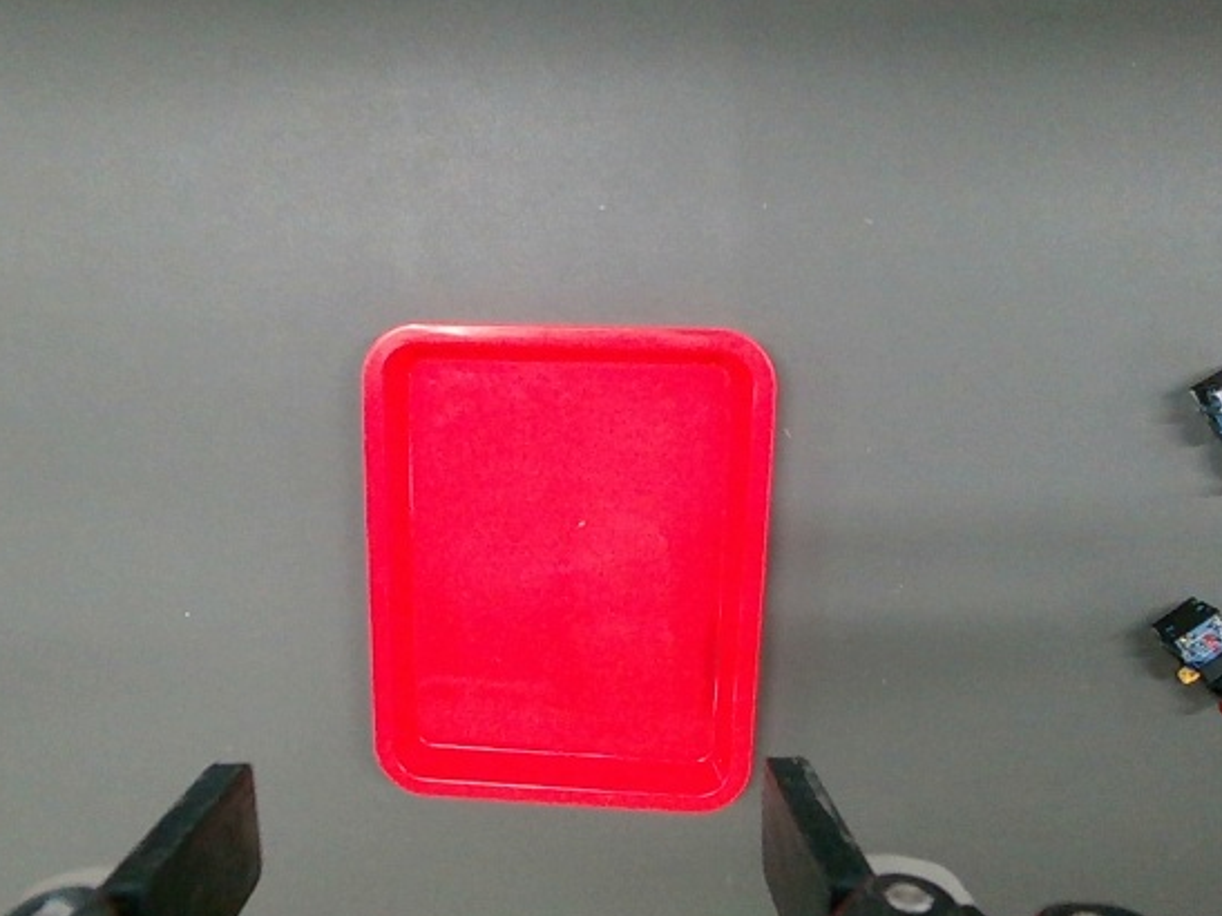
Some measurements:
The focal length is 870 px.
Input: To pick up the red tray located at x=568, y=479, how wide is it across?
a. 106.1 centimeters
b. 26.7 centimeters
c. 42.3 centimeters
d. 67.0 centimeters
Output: b
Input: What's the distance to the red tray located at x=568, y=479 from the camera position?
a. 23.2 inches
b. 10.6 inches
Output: a
